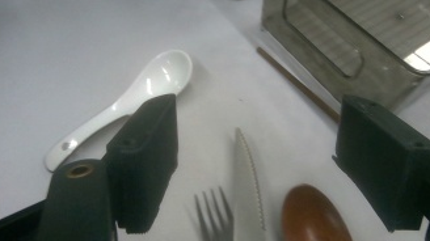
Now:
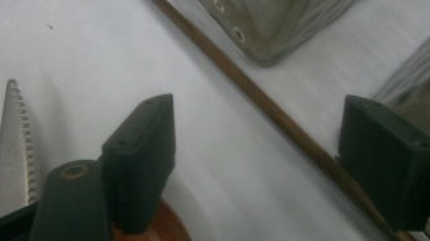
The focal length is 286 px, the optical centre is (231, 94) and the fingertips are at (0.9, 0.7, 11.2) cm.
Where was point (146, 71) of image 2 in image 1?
[299, 128]
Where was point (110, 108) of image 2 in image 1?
[281, 148]
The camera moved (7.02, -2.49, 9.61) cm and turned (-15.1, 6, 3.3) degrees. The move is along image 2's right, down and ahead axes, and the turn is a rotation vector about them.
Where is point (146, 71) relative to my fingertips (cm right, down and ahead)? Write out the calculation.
Match in image 1: (299, 128)
Lens distortion: small
With the camera's turn undone = (299, 128) rotated by (15.1, -6, -3.3) degrees = (268, 49)
Parallax in x = 268 - 146 = 122 px
Pixels from centre = 268 - 231 = 37 px
Depth = (focal length * move right - pixels from centre * move ahead) / parallax = (286 * 7.02 - 37 * 9.61) / 122 = (2007.72 - 355.57) / 122 = 1652.15 / 122 = 13.5 cm
Right of the camera = (x - centre x) * depth / focal length = (146 - 231) * 13.5 / 286 = -4.0 cm
Down from the camera = (y - centre y) * depth / focal length = (71 - 94) * 13.5 / 286 = -1.1 cm
From the fingertips = (right, down, depth) - fingertips = (-4.0, -1.1, 13.5) - (0.9, 0.7, 11.2) = (-4.9, -1.8, 2.3) cm
Between the fingers? no
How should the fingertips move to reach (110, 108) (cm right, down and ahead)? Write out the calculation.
Match in image 1: (281, 148)
Lens distortion: small
With the camera's turn undone = (281, 148) rotated by (15.1, -6, -3.3) degrees = (251, 70)
Parallax in x = 251 - 110 = 141 px
Pixels from centre = 251 - 231 = 20 px
Depth = (focal length * move right - pixels from centre * move ahead) / parallax = (286 * 7.02 - 20 * 9.61) / 141 = (2007.72 - 192.2) / 141 = 1815.52 / 141 = 12.9 cm
Right of the camera = (x - centre x) * depth / focal length = (110 - 231) * 12.9 / 286 = -5.5 cm
Down from the camera = (y - centre y) * depth / focal length = (108 - 94) * 12.9 / 286 = 0.6 cm
From the fingertips = (right, down, depth) - fingertips = (-5.5, 0.6, 12.9) - (0.9, 0.7, 11.2) = (-6.4, -0.1, 1.7) cm
Between the fingers? no
